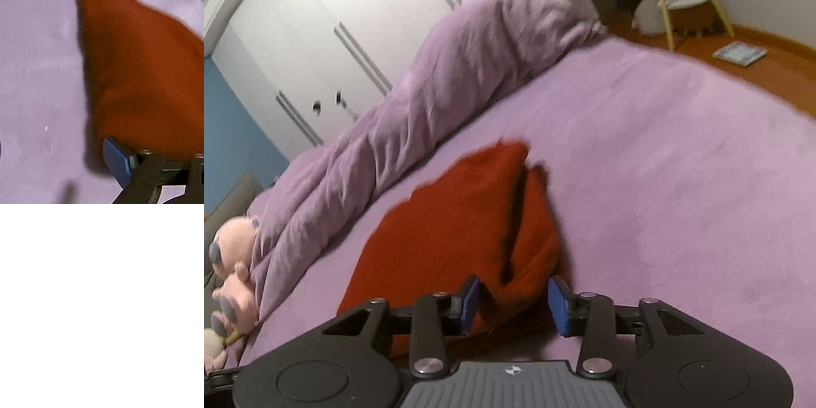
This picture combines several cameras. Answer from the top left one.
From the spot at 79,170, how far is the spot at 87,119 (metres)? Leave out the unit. 0.053
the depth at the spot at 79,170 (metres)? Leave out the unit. 0.206
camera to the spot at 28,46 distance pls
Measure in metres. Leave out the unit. 0.246
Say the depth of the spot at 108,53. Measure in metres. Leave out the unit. 0.235
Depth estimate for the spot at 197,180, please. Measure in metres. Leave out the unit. 0.081
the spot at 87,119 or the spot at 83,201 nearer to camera spot at 83,201
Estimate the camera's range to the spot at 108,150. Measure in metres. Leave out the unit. 0.129
